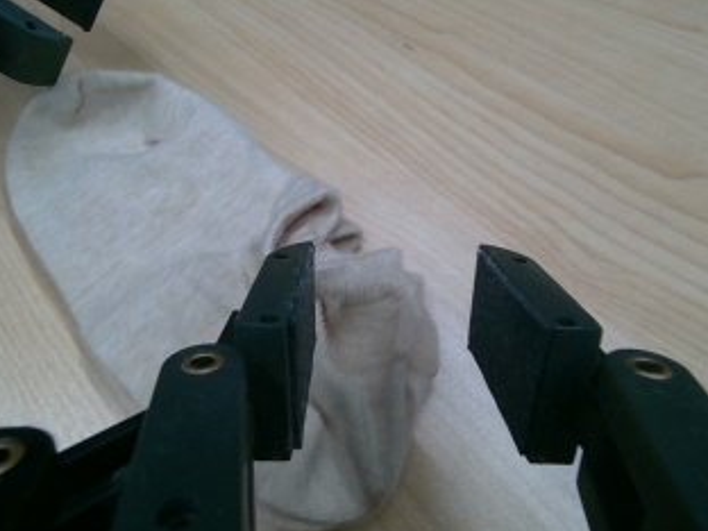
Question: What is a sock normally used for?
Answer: A sock is worn on the foot to keep it warm and comfortable inside a shoe.

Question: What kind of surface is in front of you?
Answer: It is a light surface with a wood-grain pattern.

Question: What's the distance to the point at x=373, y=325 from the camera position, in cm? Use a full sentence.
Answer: The depth at the point at x=373, y=325 is 11.2cm.

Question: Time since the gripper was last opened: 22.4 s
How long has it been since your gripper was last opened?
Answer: It has been 22.4 seconds since my gripper was last opened.

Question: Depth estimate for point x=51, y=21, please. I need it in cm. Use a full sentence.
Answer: Relative to the camera, point x=51, y=21 sits at a depth of 25.2cm.

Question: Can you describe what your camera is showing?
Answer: I see a pale beige or grey sock lying on a light wood-grain surface, with my dark gripper fingers in the foreground.

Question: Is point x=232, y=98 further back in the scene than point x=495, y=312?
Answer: Yes.

